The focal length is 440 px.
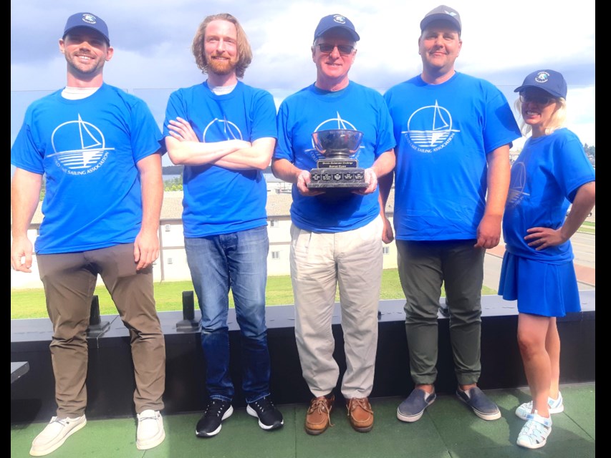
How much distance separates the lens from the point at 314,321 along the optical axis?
88.5 inches

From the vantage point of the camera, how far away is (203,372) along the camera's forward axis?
2.46 metres

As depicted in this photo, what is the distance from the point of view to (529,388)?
8.08 ft

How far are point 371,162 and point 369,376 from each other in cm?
112

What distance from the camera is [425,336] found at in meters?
2.37

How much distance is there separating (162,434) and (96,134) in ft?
5.07

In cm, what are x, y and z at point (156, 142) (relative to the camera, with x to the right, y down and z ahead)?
(-74, -43, 217)

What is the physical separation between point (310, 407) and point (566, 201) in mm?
1661

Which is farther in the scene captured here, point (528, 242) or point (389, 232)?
point (389, 232)

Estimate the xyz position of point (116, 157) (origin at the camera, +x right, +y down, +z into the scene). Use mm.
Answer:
(-918, -346, 2116)

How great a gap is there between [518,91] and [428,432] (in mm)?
1768

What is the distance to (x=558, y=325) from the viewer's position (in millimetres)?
2644

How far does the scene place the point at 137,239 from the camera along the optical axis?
217 cm

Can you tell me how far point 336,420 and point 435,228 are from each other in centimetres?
116

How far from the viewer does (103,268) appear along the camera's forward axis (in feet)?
7.09

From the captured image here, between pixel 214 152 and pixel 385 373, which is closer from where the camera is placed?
pixel 214 152

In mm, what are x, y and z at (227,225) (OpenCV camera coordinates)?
(-381, -16, 2129)

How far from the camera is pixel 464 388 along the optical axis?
2466 millimetres

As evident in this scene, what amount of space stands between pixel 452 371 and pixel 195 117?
2.04 metres

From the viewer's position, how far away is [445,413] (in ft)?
7.95
